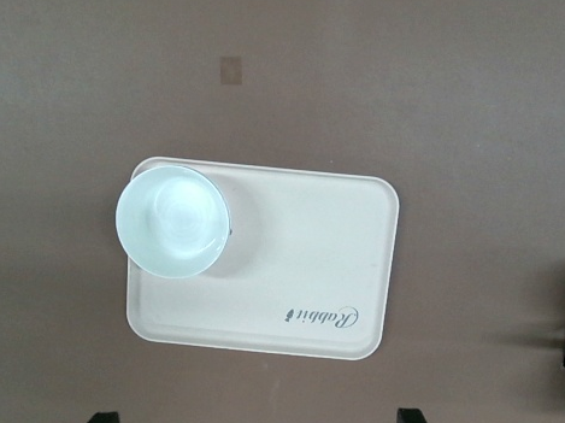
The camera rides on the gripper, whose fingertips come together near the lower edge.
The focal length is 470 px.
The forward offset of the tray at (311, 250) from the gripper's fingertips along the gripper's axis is 15.1 in.
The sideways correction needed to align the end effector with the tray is 1.3 in right.
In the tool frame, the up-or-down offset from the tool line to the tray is 0.8 in up.
